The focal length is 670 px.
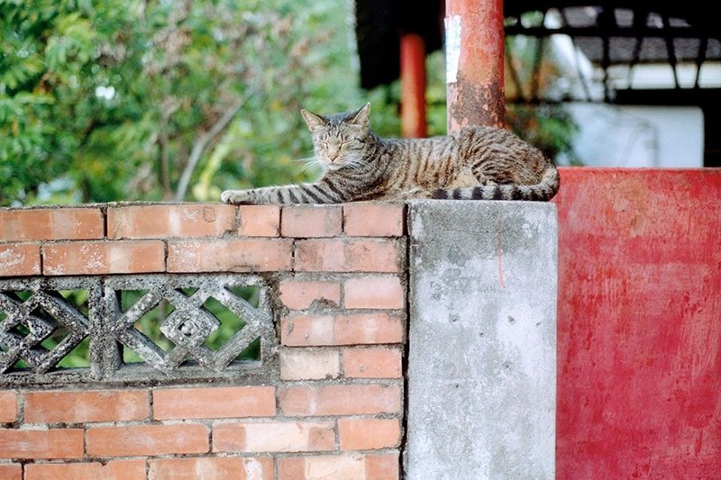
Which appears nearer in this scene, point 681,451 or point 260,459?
point 260,459

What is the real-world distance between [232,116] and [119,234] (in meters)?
5.09

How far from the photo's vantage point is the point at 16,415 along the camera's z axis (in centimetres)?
221

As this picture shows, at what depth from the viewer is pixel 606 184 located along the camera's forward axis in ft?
9.02

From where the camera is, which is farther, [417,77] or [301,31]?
[301,31]

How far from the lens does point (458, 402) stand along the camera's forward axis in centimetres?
227

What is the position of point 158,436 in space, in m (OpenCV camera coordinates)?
(-0.67, 0.65, 2.22)

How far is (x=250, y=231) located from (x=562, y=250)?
50.8 inches

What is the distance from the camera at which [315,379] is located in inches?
88.7

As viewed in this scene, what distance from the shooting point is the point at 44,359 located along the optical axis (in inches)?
88.1

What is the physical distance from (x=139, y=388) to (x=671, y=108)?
10100mm

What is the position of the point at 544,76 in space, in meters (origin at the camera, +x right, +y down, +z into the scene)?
(2.86, -2.54, 10.35)

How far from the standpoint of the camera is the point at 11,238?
221 cm

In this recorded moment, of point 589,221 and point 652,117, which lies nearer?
point 589,221

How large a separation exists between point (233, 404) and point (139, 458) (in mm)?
358

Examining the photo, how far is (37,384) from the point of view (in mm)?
2234

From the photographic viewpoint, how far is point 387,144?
11.8ft

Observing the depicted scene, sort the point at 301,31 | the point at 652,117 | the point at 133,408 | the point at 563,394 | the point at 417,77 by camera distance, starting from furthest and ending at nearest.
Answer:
the point at 652,117
the point at 301,31
the point at 417,77
the point at 563,394
the point at 133,408

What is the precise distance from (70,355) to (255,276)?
2679 millimetres

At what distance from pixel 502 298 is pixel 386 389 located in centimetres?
50

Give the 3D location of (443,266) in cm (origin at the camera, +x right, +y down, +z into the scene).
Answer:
(28, 9, 226)

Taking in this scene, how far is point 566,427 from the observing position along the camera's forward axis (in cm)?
275

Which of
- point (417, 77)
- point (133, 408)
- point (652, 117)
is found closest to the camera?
point (133, 408)
